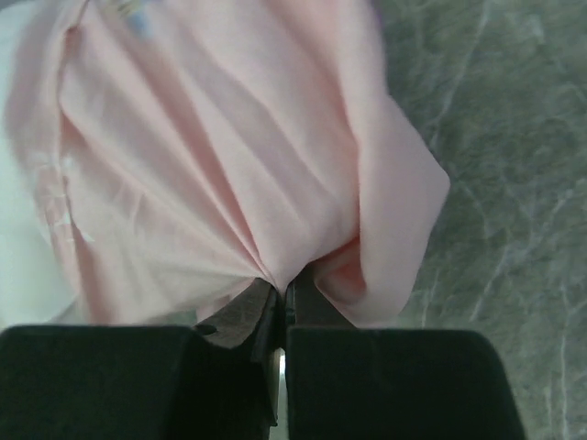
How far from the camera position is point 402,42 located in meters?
0.39

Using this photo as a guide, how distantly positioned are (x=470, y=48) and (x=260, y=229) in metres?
0.35

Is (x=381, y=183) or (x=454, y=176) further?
(x=454, y=176)

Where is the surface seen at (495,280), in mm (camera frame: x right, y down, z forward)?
(190, 61, 350)

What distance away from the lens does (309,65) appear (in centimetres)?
18.0

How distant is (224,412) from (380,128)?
0.13 metres

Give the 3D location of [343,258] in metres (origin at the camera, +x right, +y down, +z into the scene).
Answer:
(0.017, 0.016, 0.141)

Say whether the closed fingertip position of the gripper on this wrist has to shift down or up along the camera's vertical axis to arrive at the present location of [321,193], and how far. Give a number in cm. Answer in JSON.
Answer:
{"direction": "up", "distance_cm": 2.8}

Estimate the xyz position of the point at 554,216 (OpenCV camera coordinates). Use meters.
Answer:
(0.241, -0.001, 0.339)

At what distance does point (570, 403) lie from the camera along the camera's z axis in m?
0.33

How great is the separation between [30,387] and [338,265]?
0.12 metres

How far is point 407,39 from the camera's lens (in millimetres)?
391

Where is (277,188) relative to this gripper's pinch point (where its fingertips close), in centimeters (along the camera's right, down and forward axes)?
(-0.4, -3.1, 0.1)

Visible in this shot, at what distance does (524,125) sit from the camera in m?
0.35

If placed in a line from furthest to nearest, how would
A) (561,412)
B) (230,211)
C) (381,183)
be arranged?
(561,412), (230,211), (381,183)

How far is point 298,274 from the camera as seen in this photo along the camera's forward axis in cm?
11.8

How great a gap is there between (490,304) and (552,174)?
0.454ft

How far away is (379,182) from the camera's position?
141mm

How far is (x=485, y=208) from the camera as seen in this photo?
35.7cm

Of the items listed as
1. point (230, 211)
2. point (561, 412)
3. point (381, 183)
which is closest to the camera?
point (381, 183)

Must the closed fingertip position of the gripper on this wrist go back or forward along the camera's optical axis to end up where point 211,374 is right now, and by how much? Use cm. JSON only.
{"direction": "back", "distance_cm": 10.7}

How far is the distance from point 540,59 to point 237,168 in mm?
351

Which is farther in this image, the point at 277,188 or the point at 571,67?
the point at 571,67

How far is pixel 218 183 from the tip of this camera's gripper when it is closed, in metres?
0.06

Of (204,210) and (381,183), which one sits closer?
(381,183)

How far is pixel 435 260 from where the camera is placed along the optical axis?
0.37 meters

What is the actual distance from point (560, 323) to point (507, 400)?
0.39 meters
